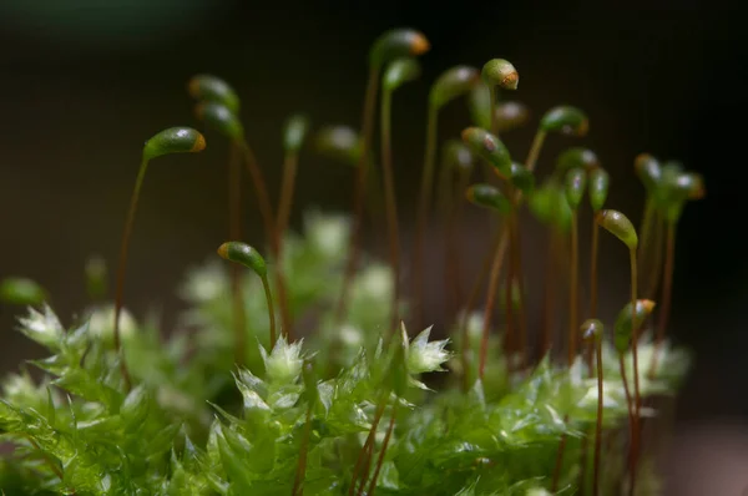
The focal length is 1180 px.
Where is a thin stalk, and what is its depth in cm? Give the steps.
Position in the image: (358, 195)
Opposite edges: (340, 322), (375, 70)
Size in the image = √((375 − 340)² + (322 − 70)²) = 254 px
Actual size ≈ 1.2 cm
Distance from the camera = focal length × actual size / size in the image = 1180 × 1.2 / 254 = 5.6 cm
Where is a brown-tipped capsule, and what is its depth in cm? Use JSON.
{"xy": [173, 142], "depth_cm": 4.2}
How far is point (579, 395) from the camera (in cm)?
4.4
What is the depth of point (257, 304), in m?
0.07
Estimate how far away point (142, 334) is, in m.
0.06
